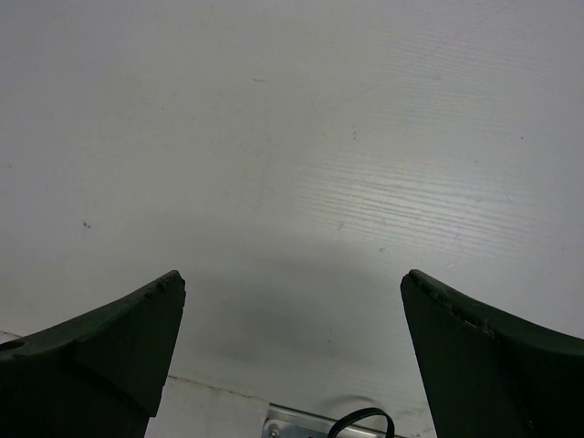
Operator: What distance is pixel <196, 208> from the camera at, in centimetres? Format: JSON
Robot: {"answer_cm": 31.4}
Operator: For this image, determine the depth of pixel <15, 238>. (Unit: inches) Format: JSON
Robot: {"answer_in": 13.3}
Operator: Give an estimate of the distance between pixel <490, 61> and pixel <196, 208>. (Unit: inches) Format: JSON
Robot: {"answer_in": 10.7}
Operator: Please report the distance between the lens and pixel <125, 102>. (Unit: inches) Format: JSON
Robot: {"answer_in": 12.7}
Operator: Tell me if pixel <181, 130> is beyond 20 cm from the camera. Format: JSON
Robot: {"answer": true}
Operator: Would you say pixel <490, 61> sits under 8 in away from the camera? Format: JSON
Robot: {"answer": false}
